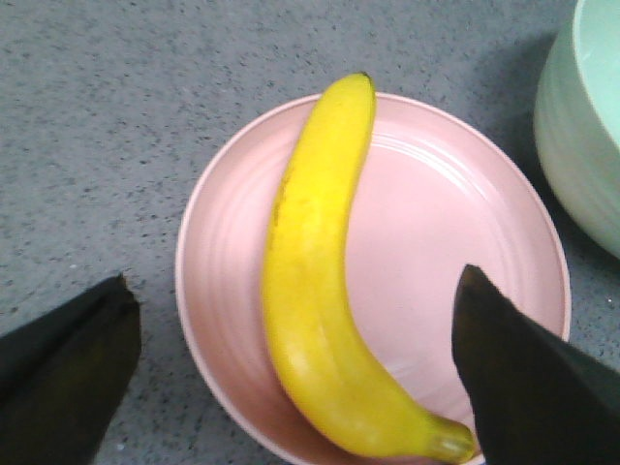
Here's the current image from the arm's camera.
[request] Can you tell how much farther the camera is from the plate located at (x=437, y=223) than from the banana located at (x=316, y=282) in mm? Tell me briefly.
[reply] Roughly 68 mm farther from the camera.
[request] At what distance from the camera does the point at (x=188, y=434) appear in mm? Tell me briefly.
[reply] That's 215 mm.
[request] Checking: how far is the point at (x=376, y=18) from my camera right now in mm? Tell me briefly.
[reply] About 336 mm from the camera.
